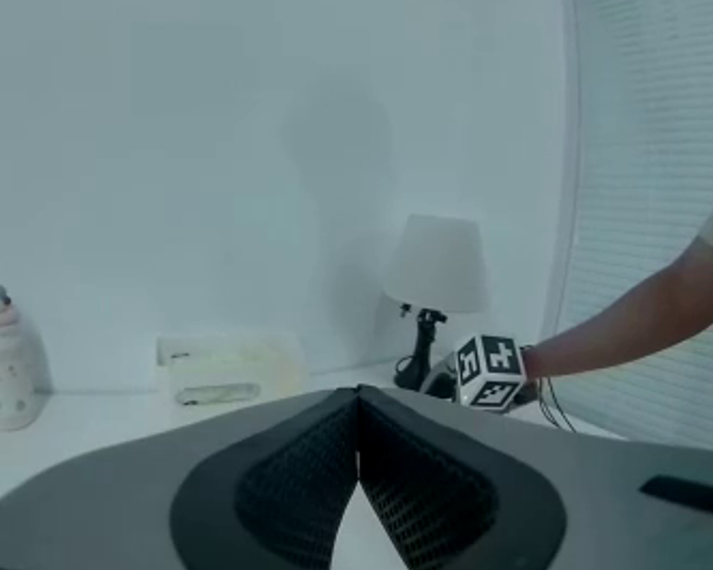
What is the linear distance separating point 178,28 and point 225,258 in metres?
0.39

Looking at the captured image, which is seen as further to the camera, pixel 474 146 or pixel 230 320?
pixel 474 146

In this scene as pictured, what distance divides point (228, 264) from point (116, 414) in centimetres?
29.6

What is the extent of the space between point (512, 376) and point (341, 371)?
1.302 ft

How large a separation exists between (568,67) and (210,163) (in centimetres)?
79.5

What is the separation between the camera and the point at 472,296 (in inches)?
22.02

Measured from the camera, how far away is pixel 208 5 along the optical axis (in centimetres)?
38.8

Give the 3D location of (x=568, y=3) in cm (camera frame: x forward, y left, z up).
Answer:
(52.4, -53.1, 66.0)

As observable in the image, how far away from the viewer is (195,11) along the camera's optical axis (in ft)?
1.25

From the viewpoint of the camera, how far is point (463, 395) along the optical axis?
39.1 cm

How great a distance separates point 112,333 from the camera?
1.481 feet

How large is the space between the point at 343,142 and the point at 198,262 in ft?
1.14

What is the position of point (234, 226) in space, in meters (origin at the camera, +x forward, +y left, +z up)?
(0.516, 0.205, 0.095)

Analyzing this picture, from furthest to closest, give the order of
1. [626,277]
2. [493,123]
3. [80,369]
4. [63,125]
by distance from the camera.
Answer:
[493,123], [626,277], [80,369], [63,125]

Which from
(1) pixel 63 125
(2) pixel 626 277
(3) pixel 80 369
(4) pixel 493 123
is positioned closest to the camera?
(1) pixel 63 125

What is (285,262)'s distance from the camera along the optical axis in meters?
0.58

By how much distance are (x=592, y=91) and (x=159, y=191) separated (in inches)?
34.84

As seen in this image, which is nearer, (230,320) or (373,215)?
(230,320)

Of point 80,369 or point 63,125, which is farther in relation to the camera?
point 80,369

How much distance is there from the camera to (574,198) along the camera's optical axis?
615 millimetres

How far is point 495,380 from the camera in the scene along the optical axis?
0.36 m

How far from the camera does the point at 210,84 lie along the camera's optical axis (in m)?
0.43

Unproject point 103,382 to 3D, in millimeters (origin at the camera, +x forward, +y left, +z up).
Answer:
(459, 413, -177)
